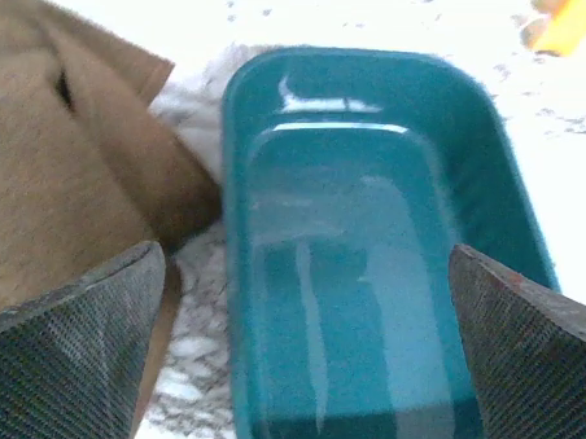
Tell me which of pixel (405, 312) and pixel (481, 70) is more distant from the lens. pixel (481, 70)
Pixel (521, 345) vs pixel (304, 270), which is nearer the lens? pixel (521, 345)
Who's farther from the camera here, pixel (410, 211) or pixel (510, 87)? pixel (510, 87)
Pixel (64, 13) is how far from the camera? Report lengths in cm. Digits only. 34.2
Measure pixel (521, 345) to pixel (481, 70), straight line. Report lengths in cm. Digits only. 35.0
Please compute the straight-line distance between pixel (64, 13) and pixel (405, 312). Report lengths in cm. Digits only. 29.8
